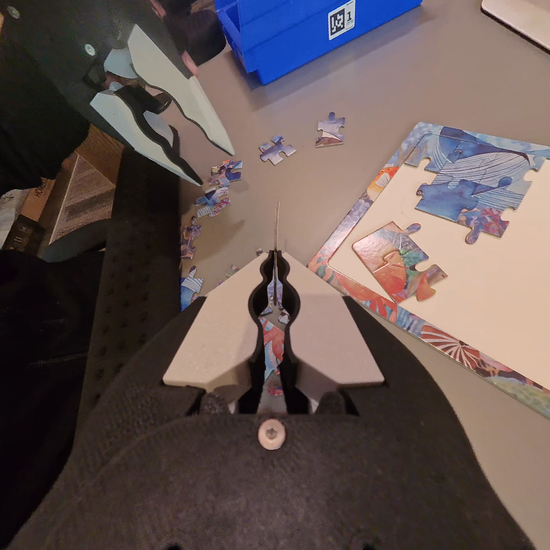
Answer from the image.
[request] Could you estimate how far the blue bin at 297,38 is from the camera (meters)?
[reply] Estimated at 0.337 m.
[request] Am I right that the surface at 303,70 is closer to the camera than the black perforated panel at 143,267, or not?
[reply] no
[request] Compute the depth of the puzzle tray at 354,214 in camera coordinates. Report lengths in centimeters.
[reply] I'd estimate 23.4 cm.
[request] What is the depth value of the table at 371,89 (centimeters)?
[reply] It's roughly 30.4 cm from the lens.
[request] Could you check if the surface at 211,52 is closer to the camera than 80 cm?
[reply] yes
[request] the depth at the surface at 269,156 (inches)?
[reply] 12.0 in.
